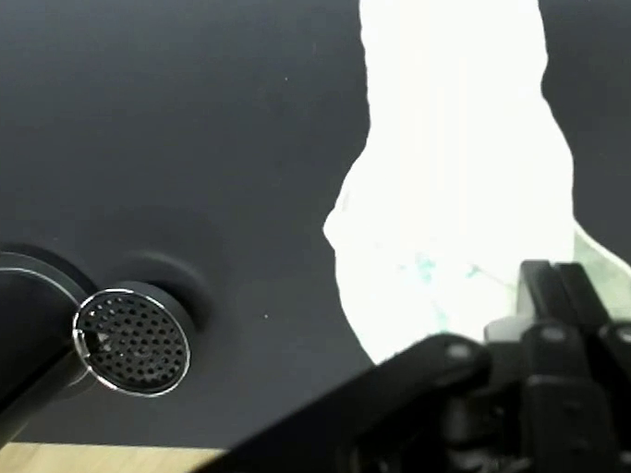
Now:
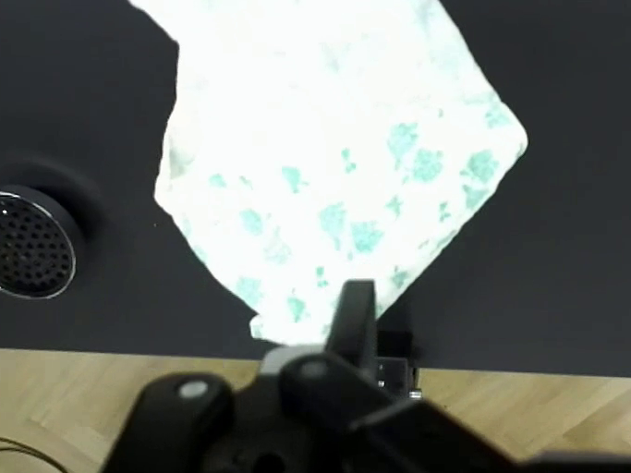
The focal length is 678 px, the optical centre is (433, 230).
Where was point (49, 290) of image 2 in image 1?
[161, 386]
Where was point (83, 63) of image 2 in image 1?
[204, 159]
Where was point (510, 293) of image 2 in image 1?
out of view
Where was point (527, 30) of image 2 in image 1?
out of view
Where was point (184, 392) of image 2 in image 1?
on the gripper
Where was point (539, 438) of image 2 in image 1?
out of view
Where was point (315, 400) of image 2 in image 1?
on the gripper
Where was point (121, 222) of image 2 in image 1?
[232, 314]
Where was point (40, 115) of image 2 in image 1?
[158, 211]
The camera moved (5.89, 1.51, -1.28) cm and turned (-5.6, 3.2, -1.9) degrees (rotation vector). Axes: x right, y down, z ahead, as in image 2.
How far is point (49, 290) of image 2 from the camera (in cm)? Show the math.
Same point in image 1: (161, 386)
Lens distortion: small
Corrected for the turn = (161, 386) rotated by (5.6, -3.2, 1.9) degrees = (117, 311)
Disparity in x = 117 − 49 = 68 px
Pixels from centre = 117 − 433 = -316 px
Depth = (focal length × move right − pixels from centre × move ahead) ÷ disparity = (678 × 5.89 − (-316) × (-1.28)) ÷ 68 = (3993.42 − 404.48) ÷ 68 = 3588.94 ÷ 68 = 52.8 cm
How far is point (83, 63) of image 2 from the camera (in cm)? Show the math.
Same point in image 1: (204, 159)
Lens distortion: small
Corrected for the turn = (204, 159) rotated by (5.6, -3.2, 1.9) degrees = (161, 80)
Disparity in x = 161 − 83 = 78 px
Pixels from centre = 161 − 433 = -272 px
Depth = (focal length × move right − pixels from centre × move ahead) ÷ disparity = (678 × 5.89 − (-272) × (-1.28)) ÷ 78 = (3993.42 − 348.16) ÷ 78 = 3645.26 ÷ 78 = 46.7 cm
